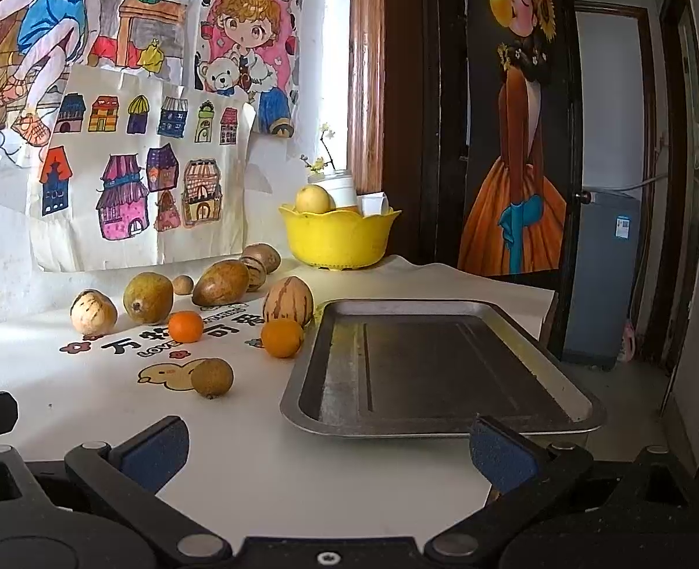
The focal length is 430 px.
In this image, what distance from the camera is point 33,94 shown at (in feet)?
1.202

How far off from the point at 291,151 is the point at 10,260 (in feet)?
1.778

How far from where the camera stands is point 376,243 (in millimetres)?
724

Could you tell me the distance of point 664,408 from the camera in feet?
4.624

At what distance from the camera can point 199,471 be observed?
200 mm

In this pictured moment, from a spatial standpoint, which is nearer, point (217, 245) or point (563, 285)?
point (217, 245)

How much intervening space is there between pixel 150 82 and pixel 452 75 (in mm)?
762

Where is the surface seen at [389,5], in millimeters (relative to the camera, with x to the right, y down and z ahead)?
(89, -580, 769)

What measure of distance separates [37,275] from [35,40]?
285 mm

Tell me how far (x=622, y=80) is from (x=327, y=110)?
2189 millimetres

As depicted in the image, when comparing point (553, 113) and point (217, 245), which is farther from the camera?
point (553, 113)

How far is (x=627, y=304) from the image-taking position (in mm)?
1810

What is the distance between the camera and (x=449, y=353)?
37.6 cm

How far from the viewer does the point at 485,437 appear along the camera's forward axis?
4.37 inches

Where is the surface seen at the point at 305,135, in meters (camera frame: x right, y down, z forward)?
(-0.084, -0.294, 0.825)

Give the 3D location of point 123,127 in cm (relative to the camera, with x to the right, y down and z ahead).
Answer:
(-28.7, -20.8, 48.1)

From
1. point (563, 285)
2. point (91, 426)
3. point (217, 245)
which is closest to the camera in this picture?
point (91, 426)

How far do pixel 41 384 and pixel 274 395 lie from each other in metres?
0.185

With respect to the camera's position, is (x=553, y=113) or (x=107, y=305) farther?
(x=553, y=113)

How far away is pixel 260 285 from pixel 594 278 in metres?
1.751

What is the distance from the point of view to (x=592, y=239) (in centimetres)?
176.0

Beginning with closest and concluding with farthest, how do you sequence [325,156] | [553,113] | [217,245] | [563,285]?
[217,245], [325,156], [553,113], [563,285]

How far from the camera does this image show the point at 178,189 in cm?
58.4
